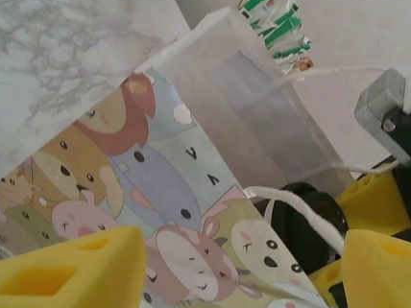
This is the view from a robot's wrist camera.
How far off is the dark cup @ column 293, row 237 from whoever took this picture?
about 22.6 centimetres
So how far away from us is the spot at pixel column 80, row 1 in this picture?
about 52.7 centimetres
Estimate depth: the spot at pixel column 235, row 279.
about 20.0 centimetres
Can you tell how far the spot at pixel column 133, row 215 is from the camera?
about 20.5 centimetres
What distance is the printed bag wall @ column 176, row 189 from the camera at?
about 18.3 centimetres
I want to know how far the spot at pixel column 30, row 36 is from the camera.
about 44.9 centimetres
